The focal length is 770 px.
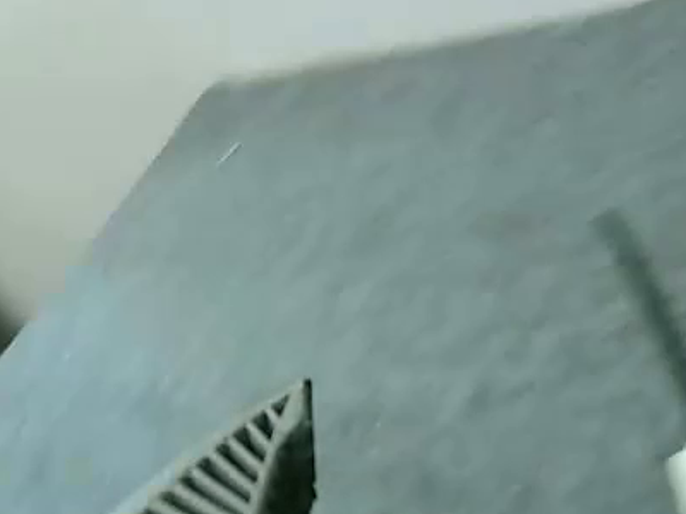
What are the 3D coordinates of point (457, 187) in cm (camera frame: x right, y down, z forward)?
(6.0, -3.6, 40.1)

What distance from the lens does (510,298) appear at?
33.0cm

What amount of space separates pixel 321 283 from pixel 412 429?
113 millimetres

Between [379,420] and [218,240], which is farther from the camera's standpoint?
[218,240]

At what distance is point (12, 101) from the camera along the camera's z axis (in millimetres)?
792

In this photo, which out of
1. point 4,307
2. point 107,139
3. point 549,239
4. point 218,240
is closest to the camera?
point 549,239

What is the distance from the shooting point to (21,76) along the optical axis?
751 mm

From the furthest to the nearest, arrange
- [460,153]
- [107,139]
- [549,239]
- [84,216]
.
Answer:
[84,216]
[107,139]
[460,153]
[549,239]

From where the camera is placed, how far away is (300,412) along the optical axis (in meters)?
0.115

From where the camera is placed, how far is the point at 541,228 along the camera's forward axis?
35.2cm

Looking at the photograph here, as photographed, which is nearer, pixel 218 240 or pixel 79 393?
pixel 79 393

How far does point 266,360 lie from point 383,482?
10.1 cm

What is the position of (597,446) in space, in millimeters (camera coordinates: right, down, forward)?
(89, 66, 264)

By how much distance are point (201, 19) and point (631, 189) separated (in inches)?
15.38

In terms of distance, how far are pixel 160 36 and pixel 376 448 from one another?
45.0cm

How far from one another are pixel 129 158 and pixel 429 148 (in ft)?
1.457

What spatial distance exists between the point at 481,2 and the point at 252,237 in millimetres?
219

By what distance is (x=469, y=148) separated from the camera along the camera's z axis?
1.377 ft

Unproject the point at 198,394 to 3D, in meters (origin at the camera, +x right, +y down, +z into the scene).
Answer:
(-0.070, 0.067, 0.381)

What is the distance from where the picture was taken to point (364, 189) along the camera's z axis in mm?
438

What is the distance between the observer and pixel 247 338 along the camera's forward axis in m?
0.394

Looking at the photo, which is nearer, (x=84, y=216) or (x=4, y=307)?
(x=84, y=216)

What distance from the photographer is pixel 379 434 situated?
0.312 m
